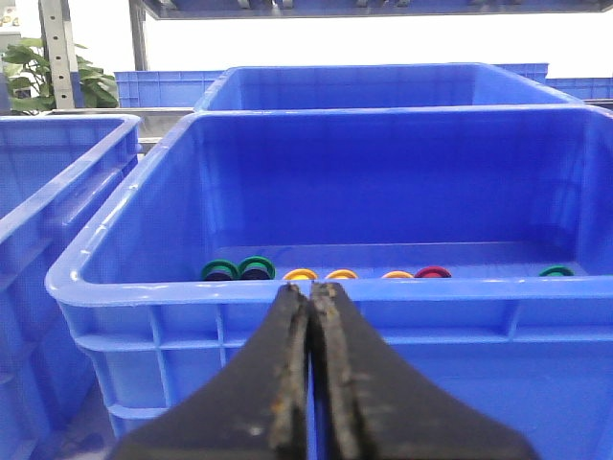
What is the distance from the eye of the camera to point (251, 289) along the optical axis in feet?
0.68

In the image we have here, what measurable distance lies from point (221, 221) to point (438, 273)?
23.8 centimetres

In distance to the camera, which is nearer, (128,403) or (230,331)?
(230,331)

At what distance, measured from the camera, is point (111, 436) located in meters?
0.31

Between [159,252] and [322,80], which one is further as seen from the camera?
[322,80]

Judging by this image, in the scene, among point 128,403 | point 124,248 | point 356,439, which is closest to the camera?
point 356,439

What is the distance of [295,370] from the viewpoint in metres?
0.07

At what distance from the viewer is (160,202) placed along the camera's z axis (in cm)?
35.0

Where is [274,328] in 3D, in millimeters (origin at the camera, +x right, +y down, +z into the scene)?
(-6, 22, 89)

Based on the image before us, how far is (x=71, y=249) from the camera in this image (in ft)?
0.79

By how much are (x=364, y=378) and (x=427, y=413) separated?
13 millimetres

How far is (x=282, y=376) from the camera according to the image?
2.84 inches

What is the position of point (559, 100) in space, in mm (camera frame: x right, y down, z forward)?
(280, -122, 528)

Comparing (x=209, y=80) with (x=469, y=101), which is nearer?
(x=469, y=101)

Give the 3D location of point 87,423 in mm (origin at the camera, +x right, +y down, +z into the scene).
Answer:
(-149, 144, 323)

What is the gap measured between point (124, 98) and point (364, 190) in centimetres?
100.4

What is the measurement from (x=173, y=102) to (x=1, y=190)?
837 mm

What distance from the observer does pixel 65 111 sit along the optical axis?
1.07m

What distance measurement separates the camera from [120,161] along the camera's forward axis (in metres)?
0.42

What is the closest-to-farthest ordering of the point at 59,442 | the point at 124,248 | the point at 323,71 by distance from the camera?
the point at 124,248 < the point at 59,442 < the point at 323,71

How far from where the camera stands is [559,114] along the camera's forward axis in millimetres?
487

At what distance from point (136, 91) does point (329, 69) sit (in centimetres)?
73.8

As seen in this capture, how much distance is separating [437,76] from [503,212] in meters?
0.32
